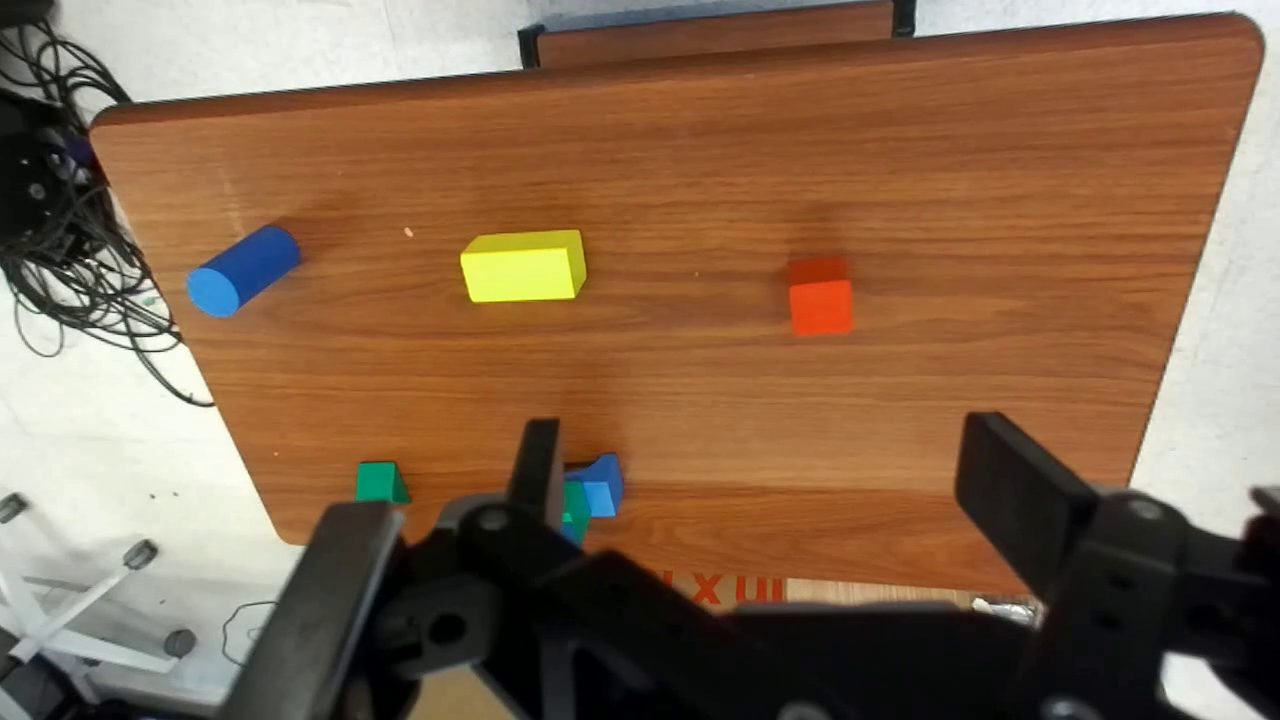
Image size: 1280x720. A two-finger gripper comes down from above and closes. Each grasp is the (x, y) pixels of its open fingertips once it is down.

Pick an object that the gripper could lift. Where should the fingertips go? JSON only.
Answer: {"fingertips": [[213, 232], [278, 305]]}

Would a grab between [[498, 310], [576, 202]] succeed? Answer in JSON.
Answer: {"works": true}

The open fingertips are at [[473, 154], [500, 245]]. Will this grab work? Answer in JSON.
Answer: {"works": false, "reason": "finger_hits_object"}

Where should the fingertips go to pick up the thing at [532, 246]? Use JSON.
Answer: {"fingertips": [[520, 209], [546, 307]]}

